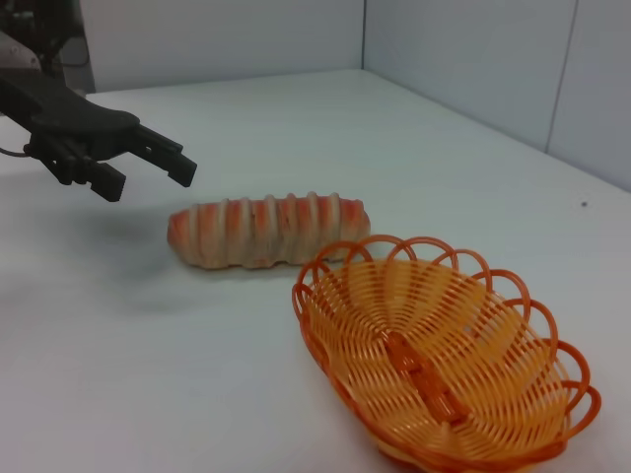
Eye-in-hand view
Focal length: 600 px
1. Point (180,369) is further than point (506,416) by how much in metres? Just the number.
0.051
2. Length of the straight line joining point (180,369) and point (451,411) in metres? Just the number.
0.147
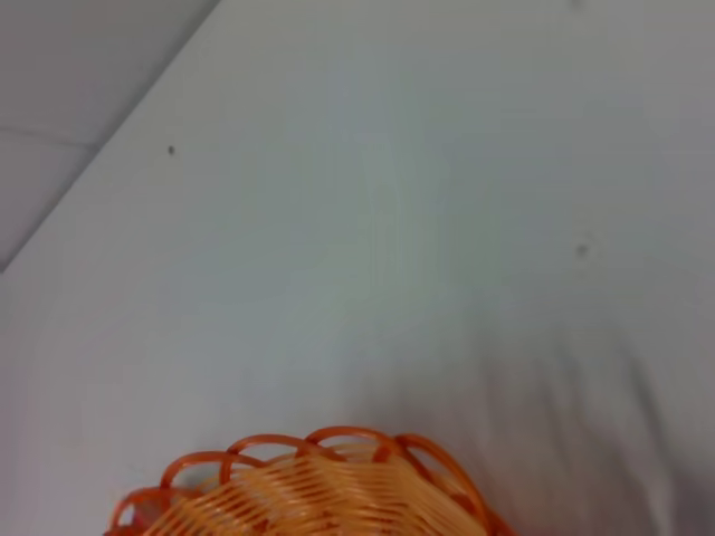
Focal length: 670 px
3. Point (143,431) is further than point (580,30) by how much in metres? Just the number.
0.214
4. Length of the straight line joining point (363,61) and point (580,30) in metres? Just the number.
0.107
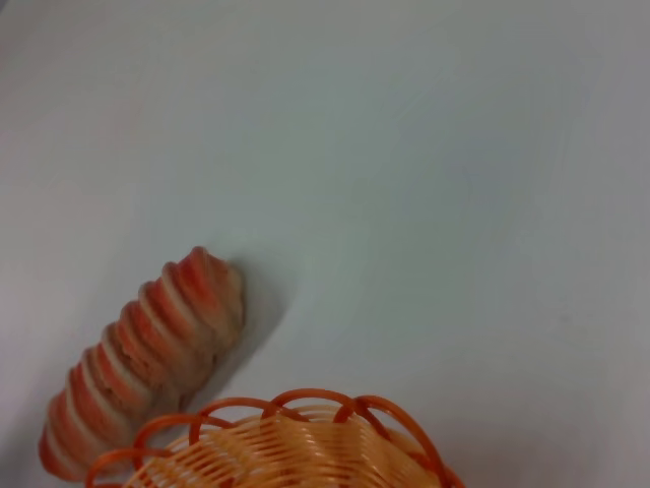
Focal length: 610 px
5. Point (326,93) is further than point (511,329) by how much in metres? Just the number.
0.115
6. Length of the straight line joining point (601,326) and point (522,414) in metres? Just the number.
0.047
